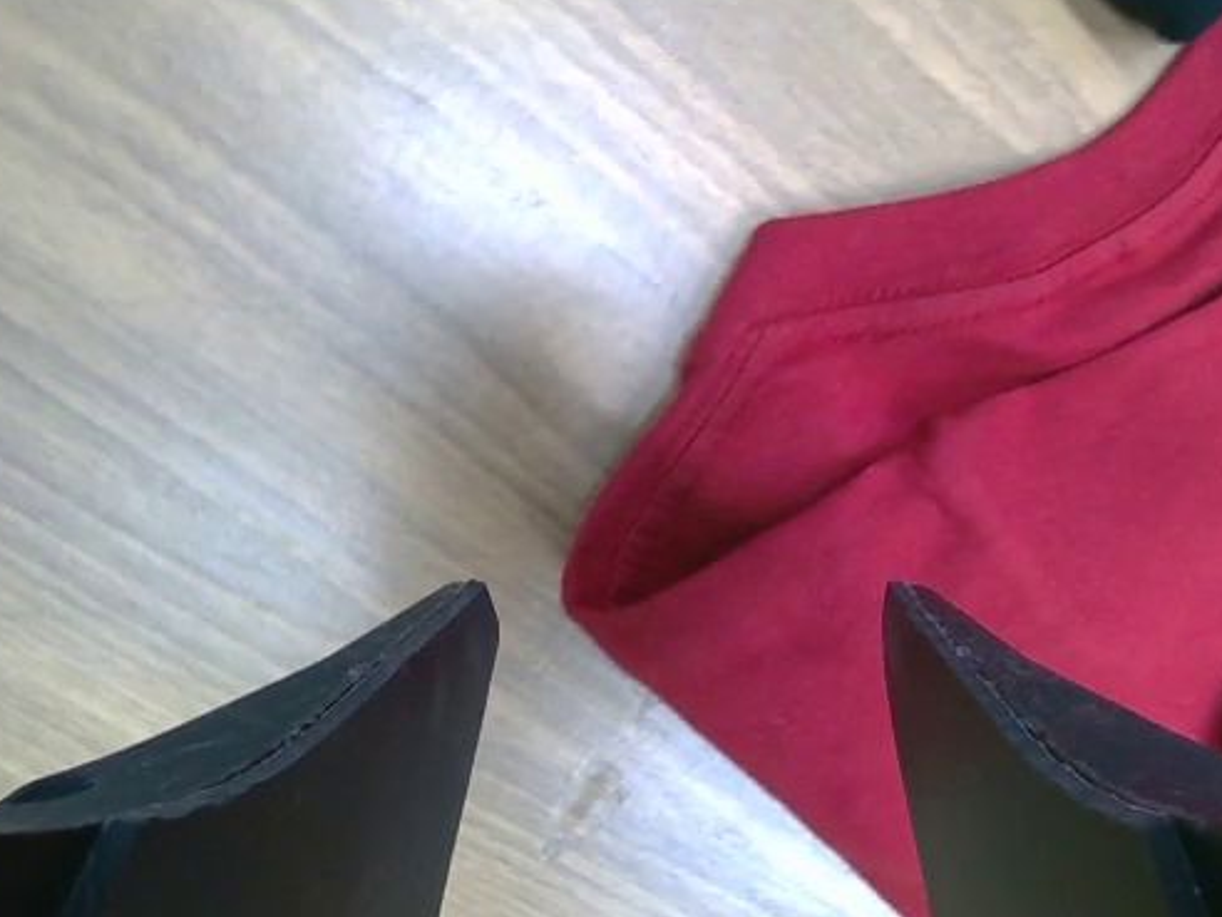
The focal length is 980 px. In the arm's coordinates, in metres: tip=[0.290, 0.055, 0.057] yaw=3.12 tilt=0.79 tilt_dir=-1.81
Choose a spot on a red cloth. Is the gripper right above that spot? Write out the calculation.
Red cloth: at (1161, 393)
Spot straight below the gripper: (648, 552)
Offset right in the picture ≈ 0.108 m
Offset up in the picture ≈ 0.030 m
Picture right, in the arm's axes = (cos(yaw), sin(yaw)) = (cos(3.12), sin(3.12)) = (-1.000, 0.022)
Picture up, in the arm's axes = (-sin(yaw), cos(yaw)) = (-0.022, -1.000)
Move = offset right * picture right + offset up * picture up = 0.108 * (-1.000, 0.022) + 0.030 * (-0.022, -1.000) = (-0.109, -0.028) m
Goal = tip + move = (0.290, 0.055) + (-0.109, -0.028) = (0.181, 0.027) m
Length of the move = sqrt((-0.109)^2 + (-0.028)^2) = 0.113 m
Lined up (within 0.02 m)? 0.113 >= 0.02, so no
